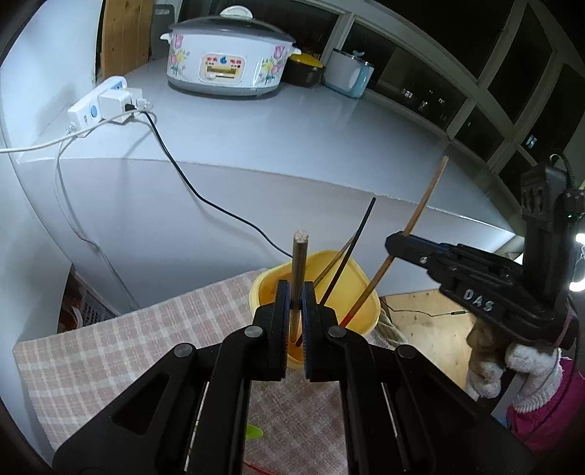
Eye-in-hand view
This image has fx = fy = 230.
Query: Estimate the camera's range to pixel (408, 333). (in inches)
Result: 25.7 inches
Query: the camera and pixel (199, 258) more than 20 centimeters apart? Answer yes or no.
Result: yes
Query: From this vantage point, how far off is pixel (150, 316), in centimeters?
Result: 26.9 centimeters
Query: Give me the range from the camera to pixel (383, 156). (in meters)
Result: 0.401 meters
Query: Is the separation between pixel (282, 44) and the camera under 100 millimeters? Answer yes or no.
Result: no
